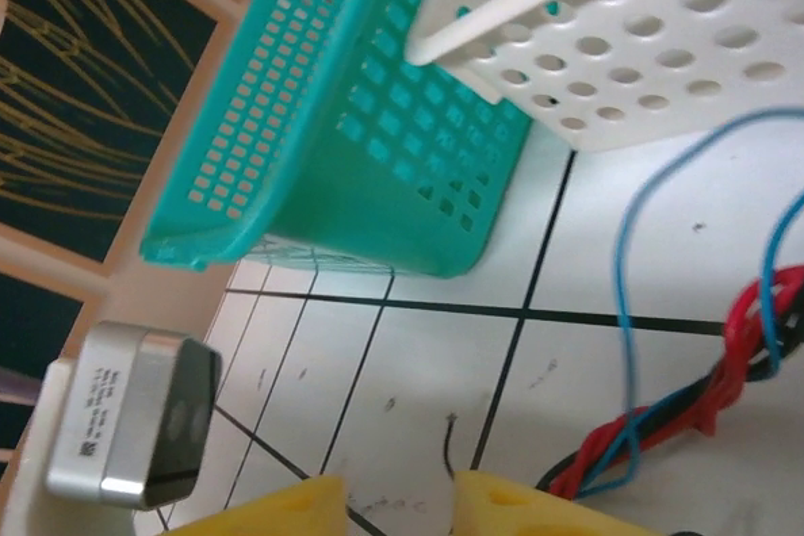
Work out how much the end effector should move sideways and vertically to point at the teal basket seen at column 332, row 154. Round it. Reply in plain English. About 2 cm left and 4 cm up.
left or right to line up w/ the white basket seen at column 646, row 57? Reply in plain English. From what I can see, right.
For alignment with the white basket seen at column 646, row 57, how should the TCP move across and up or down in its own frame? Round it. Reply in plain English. It's 7 cm right and 7 cm up.
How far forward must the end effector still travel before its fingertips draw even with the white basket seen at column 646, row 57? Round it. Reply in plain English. 9 cm along the approach axis.
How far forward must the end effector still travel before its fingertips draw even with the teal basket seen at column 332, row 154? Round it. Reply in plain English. About 10 cm along the axis.
